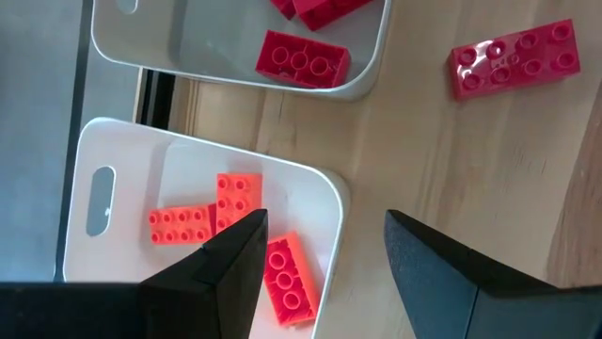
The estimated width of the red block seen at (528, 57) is three centimetres.
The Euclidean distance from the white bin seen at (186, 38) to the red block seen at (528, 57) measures twenty-six centimetres.
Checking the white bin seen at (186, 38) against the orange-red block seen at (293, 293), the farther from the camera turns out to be the white bin.
